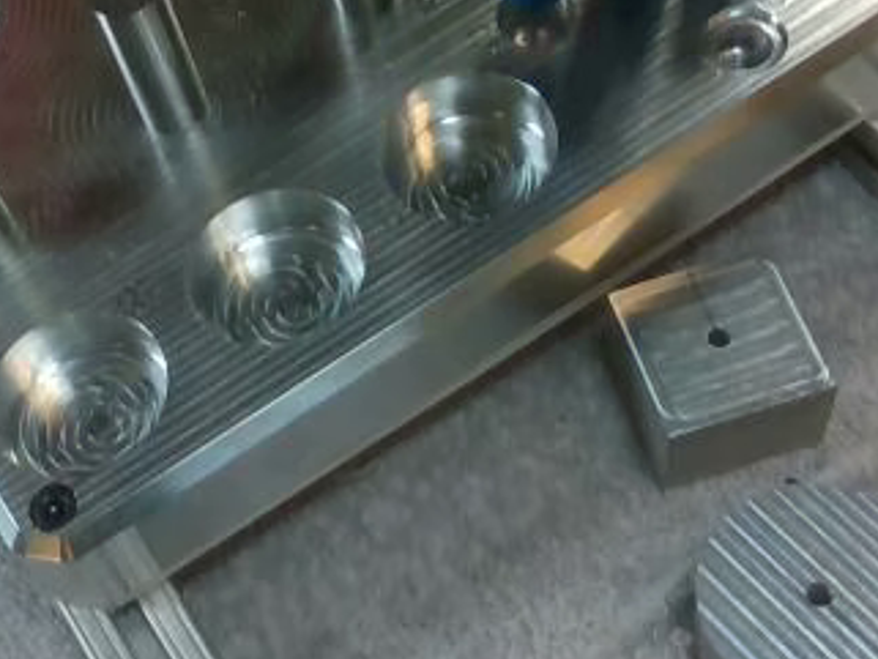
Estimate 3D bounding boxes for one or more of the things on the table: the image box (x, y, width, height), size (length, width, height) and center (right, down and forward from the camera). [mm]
- square metal block: [610, 263, 227, 224]; [42, 41, 30]; [63, 12, 391] mm

